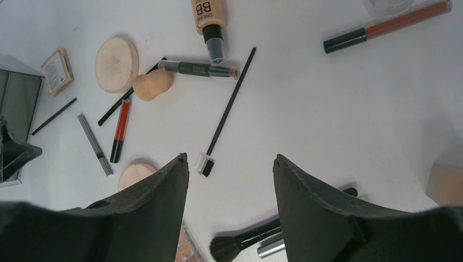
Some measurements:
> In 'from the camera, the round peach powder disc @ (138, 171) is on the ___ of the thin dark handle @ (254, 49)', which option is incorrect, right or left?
right
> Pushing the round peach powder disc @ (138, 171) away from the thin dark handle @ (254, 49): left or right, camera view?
left
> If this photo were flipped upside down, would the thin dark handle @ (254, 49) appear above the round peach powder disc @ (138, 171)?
no
